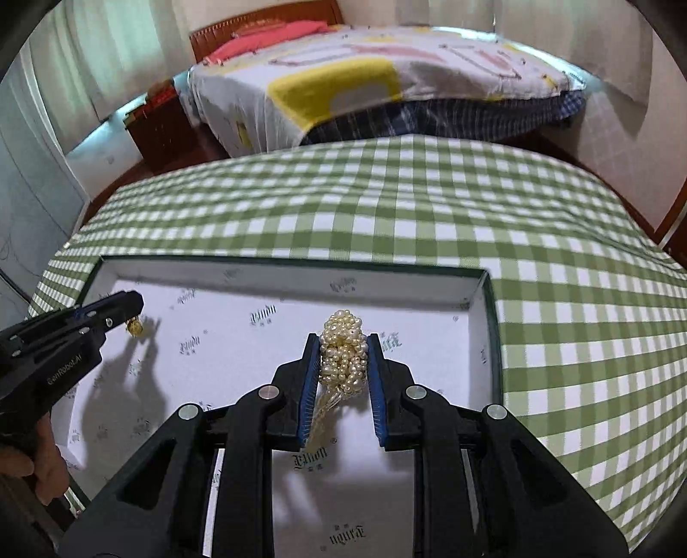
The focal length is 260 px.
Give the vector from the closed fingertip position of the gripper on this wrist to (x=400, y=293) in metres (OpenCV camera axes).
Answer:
(0.030, -0.028, 0.015)

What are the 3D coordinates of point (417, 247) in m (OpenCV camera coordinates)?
(0.049, -0.019, 0.171)

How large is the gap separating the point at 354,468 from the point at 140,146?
86.58 inches

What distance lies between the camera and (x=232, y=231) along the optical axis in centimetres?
20.9

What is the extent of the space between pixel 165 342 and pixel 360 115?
1.330 feet

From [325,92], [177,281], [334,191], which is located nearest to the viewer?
[177,281]

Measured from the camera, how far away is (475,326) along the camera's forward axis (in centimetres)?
12.8

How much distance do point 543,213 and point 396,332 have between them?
0.631 feet

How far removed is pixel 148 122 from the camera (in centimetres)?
125.2

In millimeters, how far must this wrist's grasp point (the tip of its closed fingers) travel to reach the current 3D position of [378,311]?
34

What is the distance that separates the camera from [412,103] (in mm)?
383

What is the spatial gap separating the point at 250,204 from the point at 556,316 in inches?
10.22

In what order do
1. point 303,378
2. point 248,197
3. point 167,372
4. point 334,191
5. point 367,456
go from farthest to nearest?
point 248,197
point 334,191
point 167,372
point 367,456
point 303,378

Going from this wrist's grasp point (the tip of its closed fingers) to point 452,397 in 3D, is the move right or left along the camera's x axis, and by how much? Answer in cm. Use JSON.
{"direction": "right", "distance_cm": 5.5}

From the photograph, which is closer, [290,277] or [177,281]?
[290,277]

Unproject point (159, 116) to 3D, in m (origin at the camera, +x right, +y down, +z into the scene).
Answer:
(-1.307, -1.137, 1.277)

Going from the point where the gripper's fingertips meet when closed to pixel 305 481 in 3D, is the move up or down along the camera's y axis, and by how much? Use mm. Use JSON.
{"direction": "down", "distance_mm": 67}

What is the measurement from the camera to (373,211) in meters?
0.188

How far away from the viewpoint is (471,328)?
133 mm

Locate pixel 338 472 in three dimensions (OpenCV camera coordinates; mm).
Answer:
(-3, 97, 105)

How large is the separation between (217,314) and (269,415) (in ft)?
0.386

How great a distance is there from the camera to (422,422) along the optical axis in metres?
0.063

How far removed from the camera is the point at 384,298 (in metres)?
0.151

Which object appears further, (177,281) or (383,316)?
(177,281)

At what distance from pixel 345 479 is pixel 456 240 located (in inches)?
6.26

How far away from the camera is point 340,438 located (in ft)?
0.380
